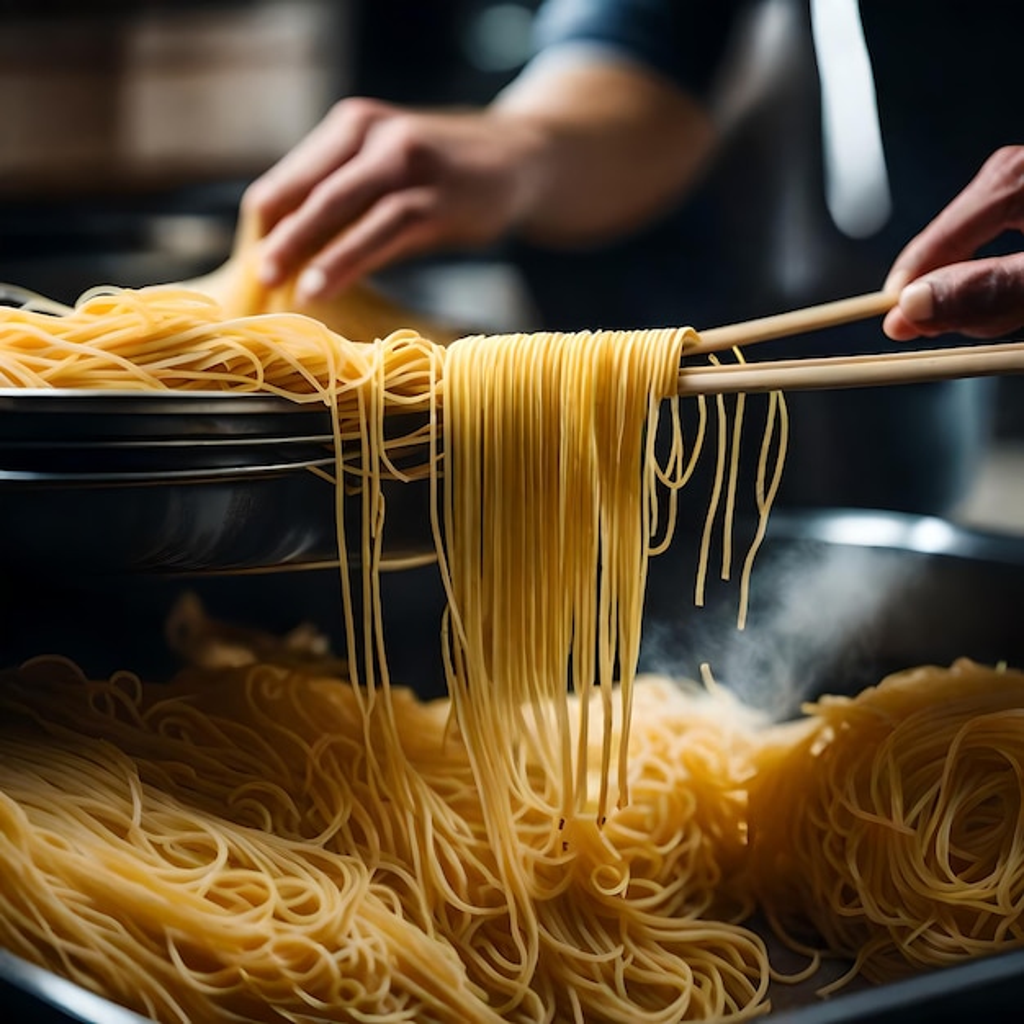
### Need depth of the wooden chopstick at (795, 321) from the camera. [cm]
109.6

